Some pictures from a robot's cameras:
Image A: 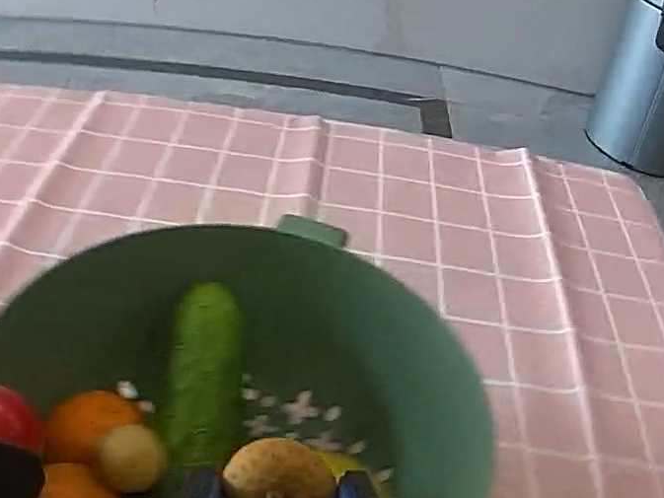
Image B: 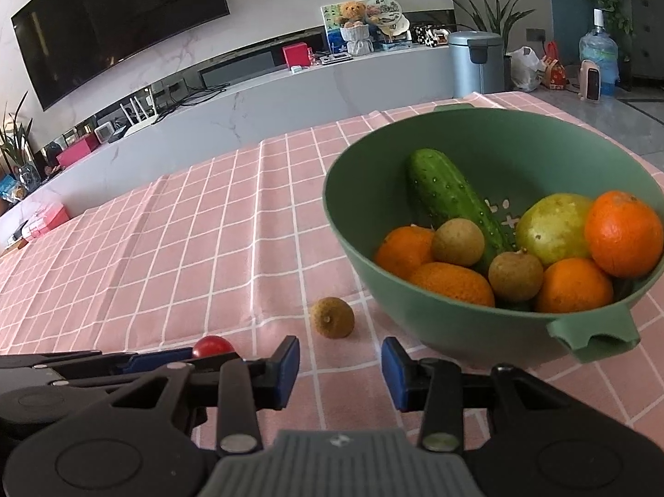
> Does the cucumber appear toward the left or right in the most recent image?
right
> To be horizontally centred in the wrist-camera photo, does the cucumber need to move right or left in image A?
right
